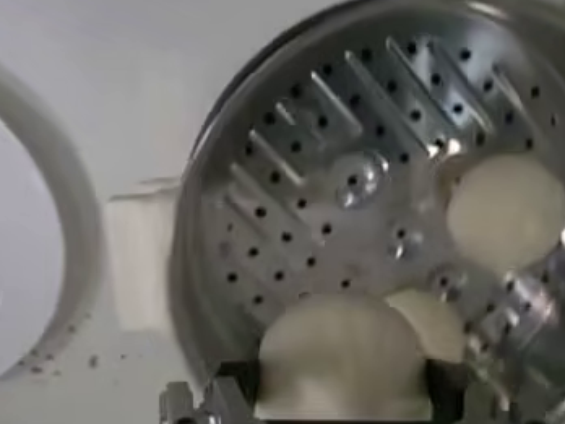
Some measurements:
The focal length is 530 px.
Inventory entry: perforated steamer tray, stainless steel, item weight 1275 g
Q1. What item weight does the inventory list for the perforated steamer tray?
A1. 1275 g

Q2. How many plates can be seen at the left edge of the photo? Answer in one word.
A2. One

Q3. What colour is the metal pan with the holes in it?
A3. It is silver.

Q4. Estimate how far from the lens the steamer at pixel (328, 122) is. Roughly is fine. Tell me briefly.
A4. Roughly 34 centimeters.

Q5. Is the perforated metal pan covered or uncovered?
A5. Uncovered, open at the top

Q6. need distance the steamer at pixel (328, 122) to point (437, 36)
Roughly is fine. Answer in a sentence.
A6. I get 8 centimeters.

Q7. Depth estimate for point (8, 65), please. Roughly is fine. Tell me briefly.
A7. Around 44 centimeters.

